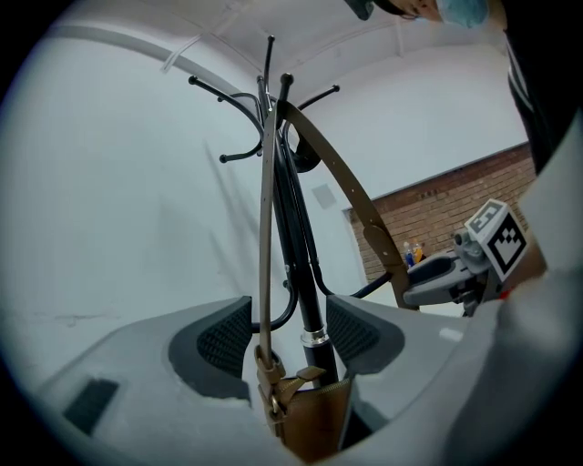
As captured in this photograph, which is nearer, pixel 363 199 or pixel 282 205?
pixel 363 199

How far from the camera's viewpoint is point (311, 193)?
1.15 metres

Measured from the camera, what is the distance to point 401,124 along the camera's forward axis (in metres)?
0.89

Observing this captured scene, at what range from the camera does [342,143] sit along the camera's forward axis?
4.009ft

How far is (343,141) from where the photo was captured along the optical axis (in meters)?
1.21

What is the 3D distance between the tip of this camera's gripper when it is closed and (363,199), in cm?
15.2

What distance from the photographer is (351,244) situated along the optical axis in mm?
1165

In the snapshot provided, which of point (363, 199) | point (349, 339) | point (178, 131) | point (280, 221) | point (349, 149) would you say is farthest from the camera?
point (349, 149)

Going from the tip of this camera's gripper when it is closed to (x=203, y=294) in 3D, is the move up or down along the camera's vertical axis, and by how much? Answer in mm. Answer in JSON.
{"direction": "down", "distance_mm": 113}

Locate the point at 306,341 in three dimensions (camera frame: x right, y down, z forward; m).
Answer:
(0.023, 0.183, 0.191)

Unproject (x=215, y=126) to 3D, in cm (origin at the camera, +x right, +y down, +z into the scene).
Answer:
(-34.4, -47.3, 47.7)

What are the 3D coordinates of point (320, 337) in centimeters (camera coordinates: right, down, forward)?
(4.5, 17.1, 18.8)

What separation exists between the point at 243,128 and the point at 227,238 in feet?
2.09

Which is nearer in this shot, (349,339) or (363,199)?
(349,339)

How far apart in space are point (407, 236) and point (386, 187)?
18.51 inches

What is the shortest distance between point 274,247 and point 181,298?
1.294 ft

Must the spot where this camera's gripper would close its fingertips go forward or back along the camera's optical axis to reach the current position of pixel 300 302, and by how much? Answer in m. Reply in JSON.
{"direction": "forward", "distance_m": 0.094}

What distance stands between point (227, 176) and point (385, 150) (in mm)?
1323

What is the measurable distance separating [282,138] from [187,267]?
0.38 metres

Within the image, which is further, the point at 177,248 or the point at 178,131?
the point at 178,131

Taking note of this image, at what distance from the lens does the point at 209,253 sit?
358 mm

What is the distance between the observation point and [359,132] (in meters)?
1.12

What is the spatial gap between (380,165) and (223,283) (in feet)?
4.63

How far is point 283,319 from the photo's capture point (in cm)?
17.2

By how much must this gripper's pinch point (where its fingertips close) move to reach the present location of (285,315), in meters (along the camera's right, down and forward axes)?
(-0.018, 0.066, 0.067)

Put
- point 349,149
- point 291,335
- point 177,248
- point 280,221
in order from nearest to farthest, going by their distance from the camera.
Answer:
point 280,221 → point 177,248 → point 291,335 → point 349,149

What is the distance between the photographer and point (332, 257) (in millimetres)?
1116
